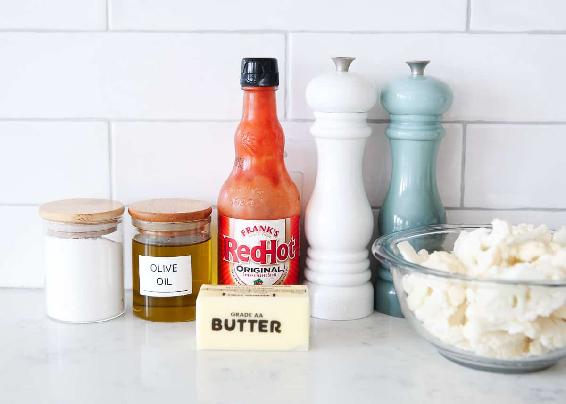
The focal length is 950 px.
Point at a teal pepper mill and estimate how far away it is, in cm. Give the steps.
Pixel: (411, 162)
Endpoints: (393, 314), (424, 61)
Size in the image = sqrt((424 - 393)**2 + (314 - 61)**2) = 255 px
Actual size ~ 20.2 cm
Distance from the camera = focal length * actual size / size in the image = 950 * 20.2 / 255 = 75.3 cm
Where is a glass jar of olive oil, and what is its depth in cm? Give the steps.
Pixel: (170, 257)
Endpoints: (164, 321), (175, 200)
Size in the image = sqrt((175 - 164)**2 + (321 - 200)**2) = 121 px
Actual size ~ 9.3 cm
Distance from the camera = focal length * actual size / size in the image = 950 * 9.3 / 121 = 73.0 cm
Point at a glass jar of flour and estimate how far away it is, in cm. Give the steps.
Pixel: (83, 259)
Endpoints: (81, 199), (85, 321)
Size in the image = sqrt((85 - 81)**2 + (321 - 199)**2) = 122 px
Actual size ~ 9.3 cm
Distance from the camera = focal length * actual size / size in the image = 950 * 9.3 / 122 = 72.4 cm
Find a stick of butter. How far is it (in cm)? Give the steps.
Pixel: (253, 317)
Endpoints: (196, 317), (309, 317)
Size in the image = 309 - 196 = 113 px
Actual size ~ 8.1 cm
Distance from the camera = focal length * actual size / size in the image = 950 * 8.1 / 113 = 68.1 cm
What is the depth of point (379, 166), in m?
0.790
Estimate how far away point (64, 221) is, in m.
0.705
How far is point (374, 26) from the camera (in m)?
0.766
